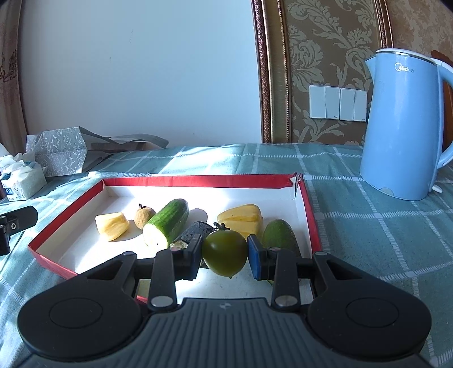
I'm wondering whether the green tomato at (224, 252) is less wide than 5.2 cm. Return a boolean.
true
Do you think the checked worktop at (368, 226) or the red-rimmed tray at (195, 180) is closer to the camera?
the checked worktop
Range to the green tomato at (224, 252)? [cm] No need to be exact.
12 cm
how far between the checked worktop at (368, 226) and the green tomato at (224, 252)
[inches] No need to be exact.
8 in
